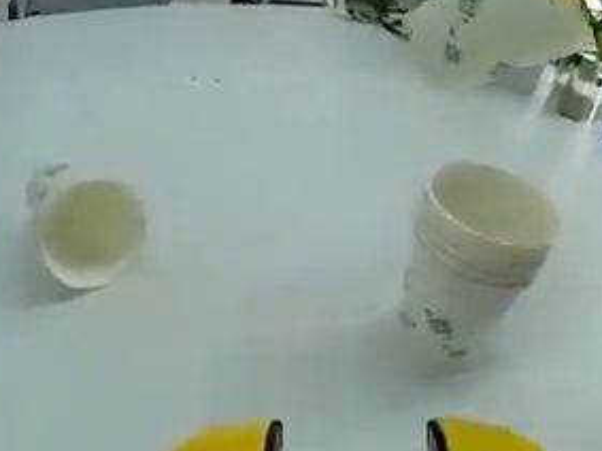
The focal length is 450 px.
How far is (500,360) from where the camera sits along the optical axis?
0.859 ft

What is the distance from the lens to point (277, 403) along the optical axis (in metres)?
0.228

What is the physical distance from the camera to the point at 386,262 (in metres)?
0.329

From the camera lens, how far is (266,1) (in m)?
2.813

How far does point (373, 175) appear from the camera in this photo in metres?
0.430

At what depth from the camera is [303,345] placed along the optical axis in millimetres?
261

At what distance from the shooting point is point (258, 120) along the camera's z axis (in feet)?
1.626

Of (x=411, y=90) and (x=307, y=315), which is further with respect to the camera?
(x=411, y=90)

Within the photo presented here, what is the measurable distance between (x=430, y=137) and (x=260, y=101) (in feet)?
0.707

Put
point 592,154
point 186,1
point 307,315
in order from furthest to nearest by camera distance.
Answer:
point 186,1, point 592,154, point 307,315

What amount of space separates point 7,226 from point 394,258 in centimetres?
30.9

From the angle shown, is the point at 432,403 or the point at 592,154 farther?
the point at 592,154

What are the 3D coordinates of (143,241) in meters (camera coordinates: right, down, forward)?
(-0.104, 0.011, 0.283)

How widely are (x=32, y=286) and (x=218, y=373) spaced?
0.144 metres

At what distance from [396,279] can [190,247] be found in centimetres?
15.0

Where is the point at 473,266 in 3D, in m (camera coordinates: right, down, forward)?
(0.077, 0.019, 0.190)

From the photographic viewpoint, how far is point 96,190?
0.245 meters

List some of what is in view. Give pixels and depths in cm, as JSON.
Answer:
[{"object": "single paper cup", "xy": [88, 228], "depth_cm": 25.2}, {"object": "white table", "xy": [237, 107], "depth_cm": 51.8}, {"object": "tilted paper cup", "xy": [496, 11], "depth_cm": 17.6}]
